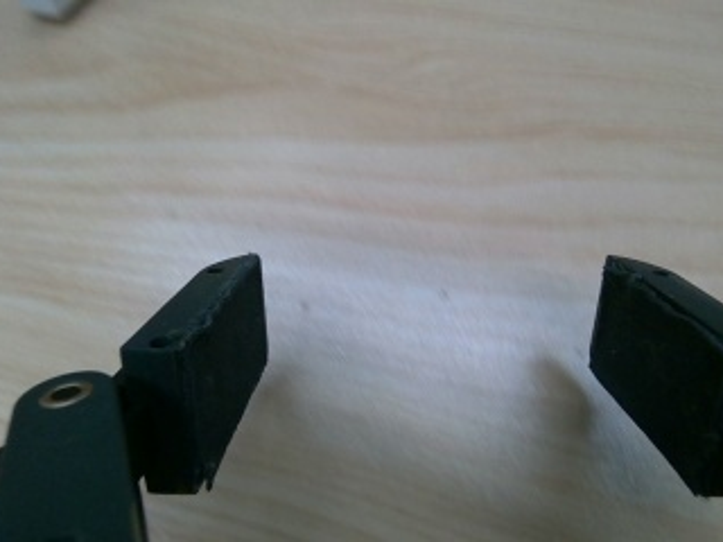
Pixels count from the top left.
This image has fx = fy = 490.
Input: Range to the spot at pixel column 333, row 53?
Output: 6.4 inches
Input: So is the spot at pixel column 593, row 39 further from the camera than 10 inches, would you say?
Output: no
Input: Tell me which of the spot at pixel column 3, row 423 and the spot at pixel column 254, row 44 is more distant from the lens.
Output: the spot at pixel column 254, row 44
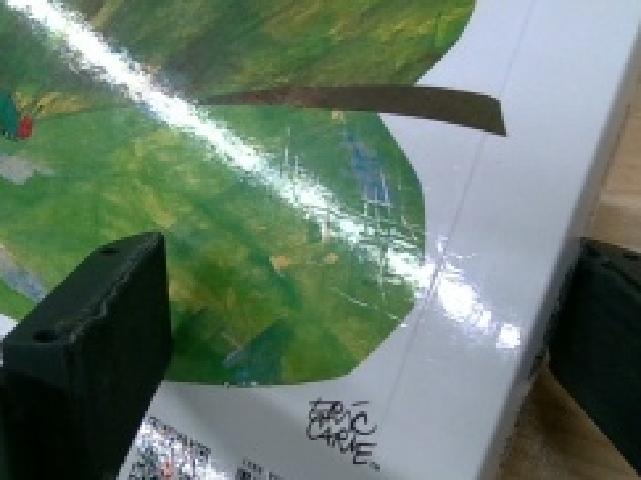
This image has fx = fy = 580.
Input: Range to the spot at pixel column 191, row 175?
Output: 3.7 inches
Input: So is the spot at pixel column 93, row 365 further from the camera than 4.3 inches, would you say?
Output: no
Input: Tell me which of the spot at pixel column 56, row 138 and the spot at pixel column 605, row 64 is more distant from the lens.
Output: the spot at pixel column 56, row 138
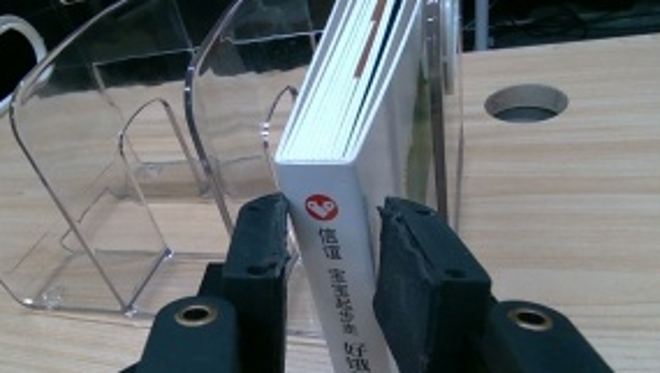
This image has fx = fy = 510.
Input: Range to the spot at pixel column 5, row 3?
Output: 10.6 inches
Input: So is the spot at pixel column 119, row 230 further from the camera than 6 inches, would you say?
Output: yes
Input: Tell me which of the spot at pixel column 633, row 260 and the spot at pixel column 68, row 232 is more distant from the lens.
Output: the spot at pixel column 68, row 232
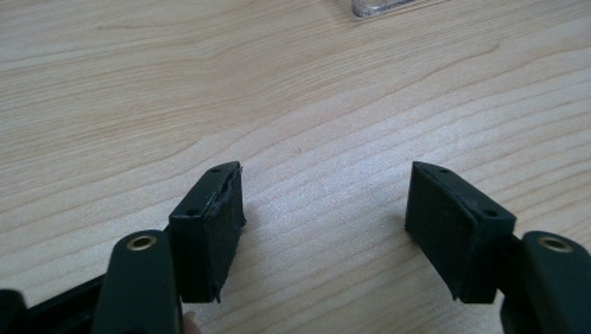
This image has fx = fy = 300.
Input: Range to the spot at pixel column 357, row 281?
Output: 3.8 inches
Input: So is the spot at pixel column 201, row 146 further from the camera than 9 inches, would you say?
Output: no
